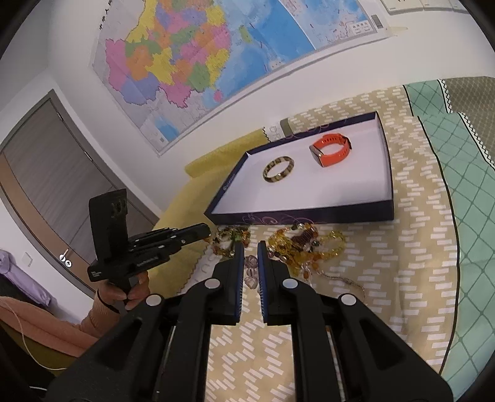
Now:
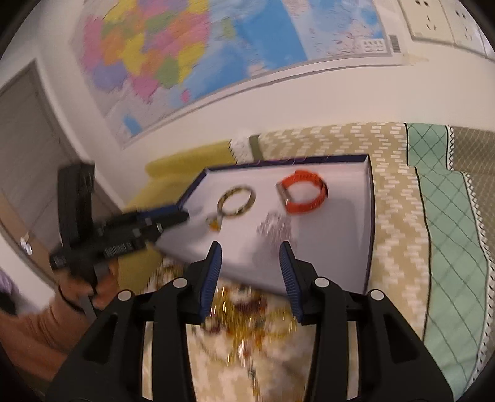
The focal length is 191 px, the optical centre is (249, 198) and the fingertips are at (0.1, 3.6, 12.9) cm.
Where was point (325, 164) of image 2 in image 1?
[345, 127]
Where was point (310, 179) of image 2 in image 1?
[335, 139]
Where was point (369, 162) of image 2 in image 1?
[378, 118]
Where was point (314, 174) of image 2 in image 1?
[337, 134]
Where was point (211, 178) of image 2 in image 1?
[253, 158]
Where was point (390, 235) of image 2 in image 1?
[406, 164]
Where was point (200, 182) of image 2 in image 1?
[243, 163]
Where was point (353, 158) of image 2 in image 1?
[366, 117]
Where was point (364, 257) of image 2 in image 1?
[387, 181]
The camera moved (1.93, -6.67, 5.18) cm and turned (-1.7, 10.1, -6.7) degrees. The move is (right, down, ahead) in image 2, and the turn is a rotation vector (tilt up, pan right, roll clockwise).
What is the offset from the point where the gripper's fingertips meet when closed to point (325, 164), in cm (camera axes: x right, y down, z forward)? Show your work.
Match in image 1: (345, 127)
Lens distortion: too large to triangulate
Depth ≈ 25.1 cm
Right of the camera ≈ 10.8 cm
Down from the camera ≈ -4.8 cm
From the fingertips = (right, down, depth) − fingertips = (10.8, -4.8, 25.1) − (0.1, 3.6, 12.9) = (10.7, -8.4, 12.2) cm
Is that point where the fingertips would close? no
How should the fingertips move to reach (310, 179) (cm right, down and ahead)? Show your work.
Match in image 1: (335, 139)
Lens distortion: too large to triangulate
Depth ≈ 25.3 cm
Right of the camera ≈ 8.4 cm
Down from the camera ≈ -2.7 cm
From the fingertips = (right, down, depth) − fingertips = (8.4, -2.7, 25.3) − (0.1, 3.6, 12.9) = (8.3, -6.3, 12.4) cm
Is that point where the fingertips would close? no
